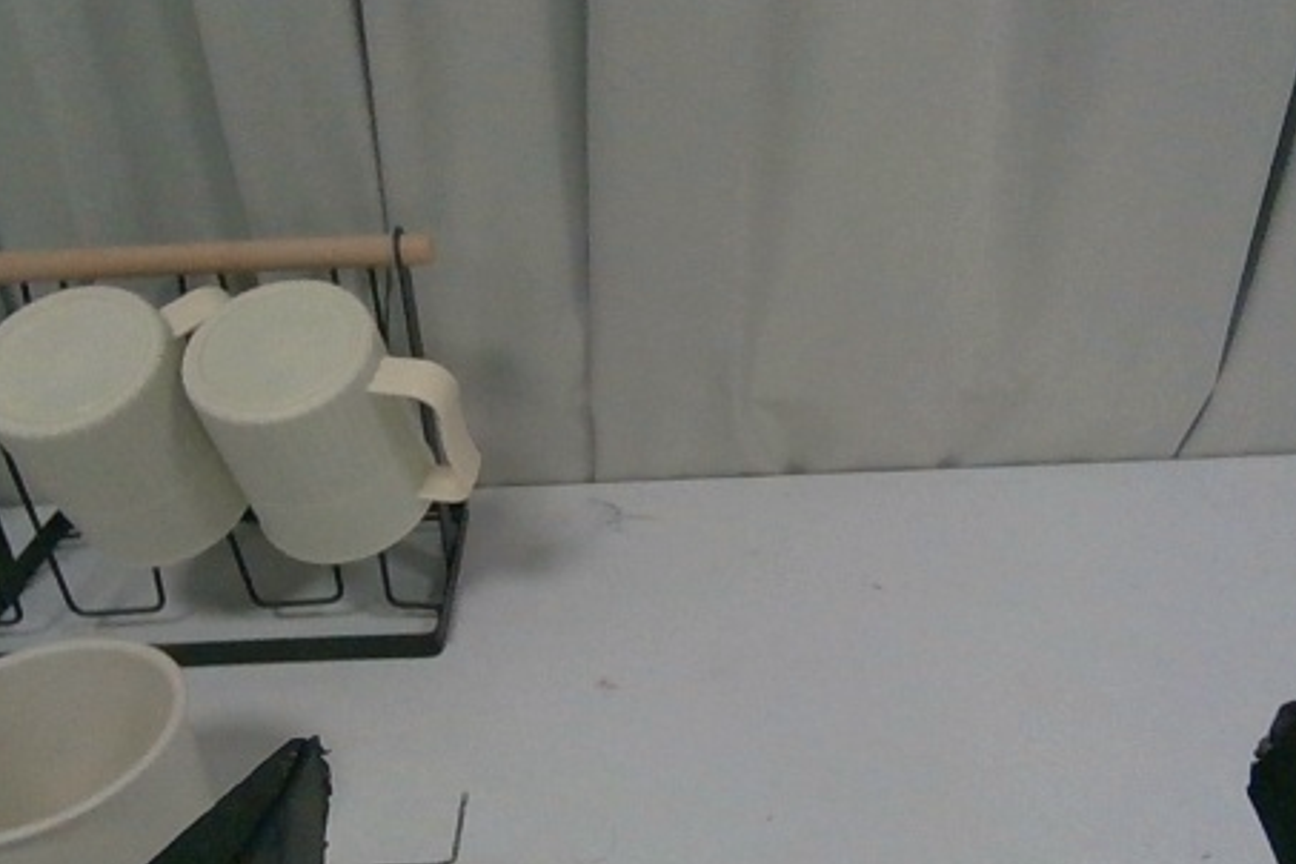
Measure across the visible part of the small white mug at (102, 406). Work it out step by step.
Actual span ≈ 11.5 cm
Endpoints: (91, 288), (118, 559)
Span in pixels = √((118 - 91)² + (559 - 288)²) = 272 px
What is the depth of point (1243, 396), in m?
0.623
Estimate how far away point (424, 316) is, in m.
0.580
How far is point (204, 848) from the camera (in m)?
0.082
